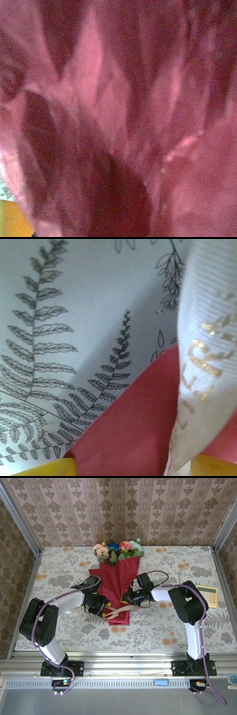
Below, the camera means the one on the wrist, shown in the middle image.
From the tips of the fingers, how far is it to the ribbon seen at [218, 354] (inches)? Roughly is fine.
about 2 in
